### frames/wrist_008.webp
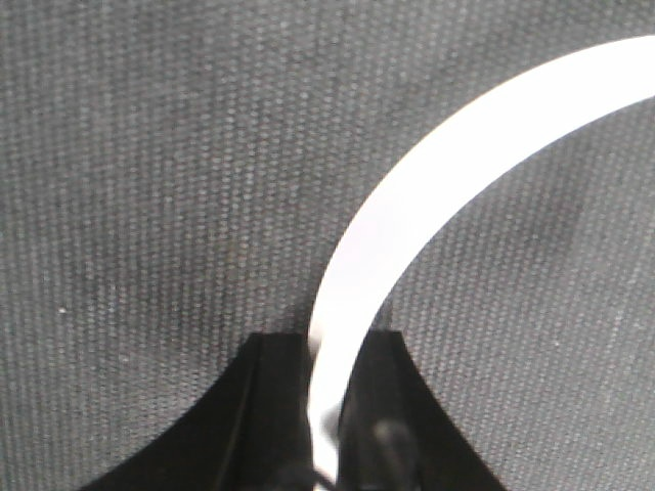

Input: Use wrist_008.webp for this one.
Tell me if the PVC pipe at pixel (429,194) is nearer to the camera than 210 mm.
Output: Yes
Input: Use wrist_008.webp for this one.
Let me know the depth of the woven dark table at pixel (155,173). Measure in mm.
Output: 114
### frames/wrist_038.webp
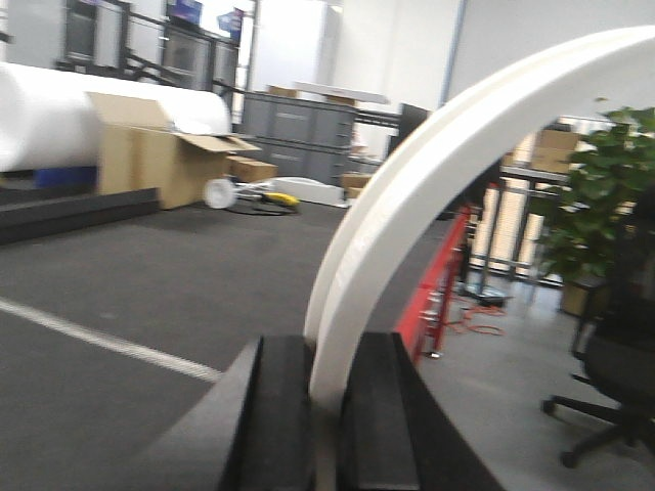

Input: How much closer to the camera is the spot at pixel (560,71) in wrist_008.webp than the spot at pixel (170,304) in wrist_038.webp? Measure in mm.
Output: 843
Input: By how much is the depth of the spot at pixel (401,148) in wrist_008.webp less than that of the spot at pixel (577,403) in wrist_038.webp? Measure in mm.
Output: 2669
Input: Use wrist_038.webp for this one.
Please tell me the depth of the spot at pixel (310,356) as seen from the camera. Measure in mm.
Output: 108
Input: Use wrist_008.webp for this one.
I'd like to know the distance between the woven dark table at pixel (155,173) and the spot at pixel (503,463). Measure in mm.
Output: 119
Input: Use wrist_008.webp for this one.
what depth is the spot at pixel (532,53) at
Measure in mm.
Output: 94
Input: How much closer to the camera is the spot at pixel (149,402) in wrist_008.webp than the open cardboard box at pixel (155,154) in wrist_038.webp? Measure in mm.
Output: 1432
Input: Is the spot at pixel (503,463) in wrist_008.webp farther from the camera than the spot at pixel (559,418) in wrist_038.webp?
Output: No
